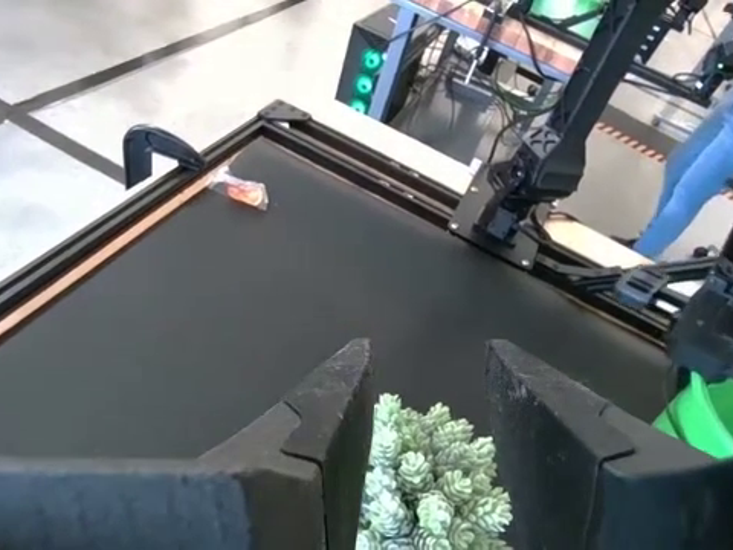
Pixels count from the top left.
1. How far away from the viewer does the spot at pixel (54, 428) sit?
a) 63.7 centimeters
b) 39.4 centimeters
b
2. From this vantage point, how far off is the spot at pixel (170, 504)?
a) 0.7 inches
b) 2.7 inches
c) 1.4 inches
c
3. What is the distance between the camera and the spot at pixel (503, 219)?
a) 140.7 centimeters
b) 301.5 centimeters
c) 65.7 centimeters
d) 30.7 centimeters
c
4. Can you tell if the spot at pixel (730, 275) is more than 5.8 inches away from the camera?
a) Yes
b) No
a
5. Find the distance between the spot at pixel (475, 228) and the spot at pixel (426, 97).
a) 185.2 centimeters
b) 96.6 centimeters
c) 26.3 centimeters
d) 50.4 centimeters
a
